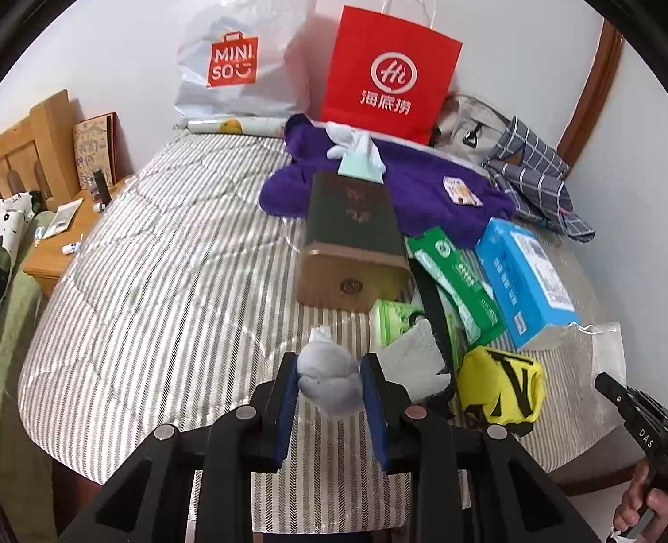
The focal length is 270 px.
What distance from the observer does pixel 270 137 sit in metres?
0.438

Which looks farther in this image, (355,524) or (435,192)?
(435,192)

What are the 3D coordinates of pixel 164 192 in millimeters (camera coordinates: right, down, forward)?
(-217, -107, 294)

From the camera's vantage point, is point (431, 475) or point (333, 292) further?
point (333, 292)

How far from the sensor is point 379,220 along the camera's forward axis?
220 mm

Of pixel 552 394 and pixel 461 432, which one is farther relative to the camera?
pixel 552 394

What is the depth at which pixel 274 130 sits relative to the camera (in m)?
0.422

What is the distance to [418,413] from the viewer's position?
2.79 inches

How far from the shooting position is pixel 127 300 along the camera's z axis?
0.623 ft

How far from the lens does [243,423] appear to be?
66 mm

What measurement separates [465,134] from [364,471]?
0.610m

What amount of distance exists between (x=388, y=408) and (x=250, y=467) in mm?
45

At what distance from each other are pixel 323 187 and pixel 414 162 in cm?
28.1

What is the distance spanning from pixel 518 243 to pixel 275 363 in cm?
29.5

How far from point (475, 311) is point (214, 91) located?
497 mm

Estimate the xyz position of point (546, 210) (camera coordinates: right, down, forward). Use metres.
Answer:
(0.396, -0.123, 0.387)

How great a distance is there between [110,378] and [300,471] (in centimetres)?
15.8

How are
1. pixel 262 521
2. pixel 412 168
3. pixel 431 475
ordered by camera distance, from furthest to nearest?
1. pixel 412 168
2. pixel 262 521
3. pixel 431 475

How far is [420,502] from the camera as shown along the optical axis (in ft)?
0.130

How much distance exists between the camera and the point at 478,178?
430 mm

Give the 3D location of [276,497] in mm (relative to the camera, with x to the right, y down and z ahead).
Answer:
(-36, 142, 126)

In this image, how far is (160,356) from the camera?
169mm

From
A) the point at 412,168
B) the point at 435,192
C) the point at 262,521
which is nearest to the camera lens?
the point at 262,521
